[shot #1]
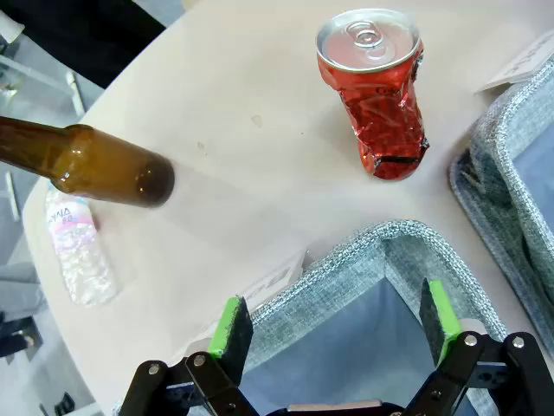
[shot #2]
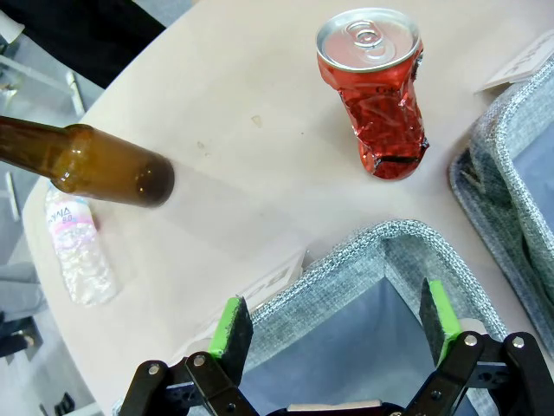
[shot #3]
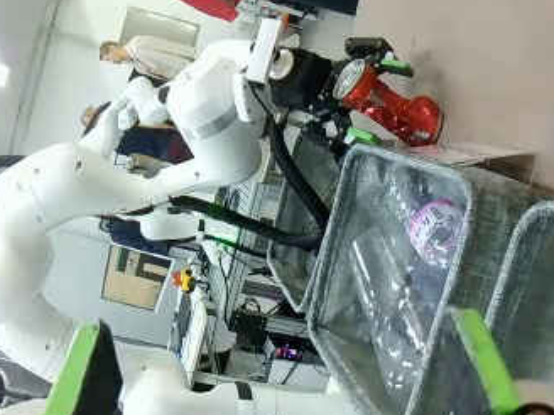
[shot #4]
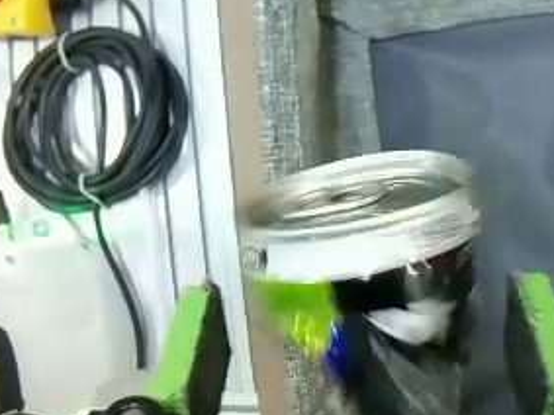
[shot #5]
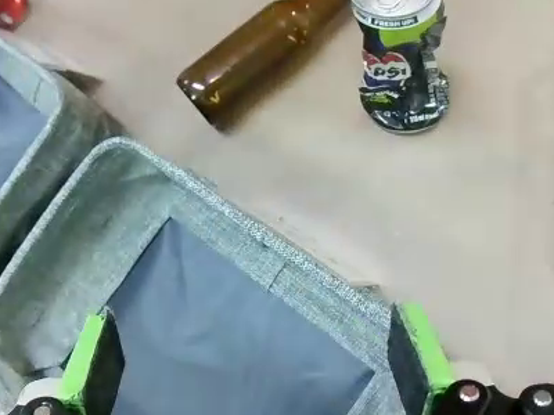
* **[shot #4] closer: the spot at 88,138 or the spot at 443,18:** The spot at 443,18.
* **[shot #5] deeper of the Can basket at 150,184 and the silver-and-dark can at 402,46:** The Can basket.
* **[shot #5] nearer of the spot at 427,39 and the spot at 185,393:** The spot at 427,39.
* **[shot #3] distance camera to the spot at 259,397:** 98.8 cm.
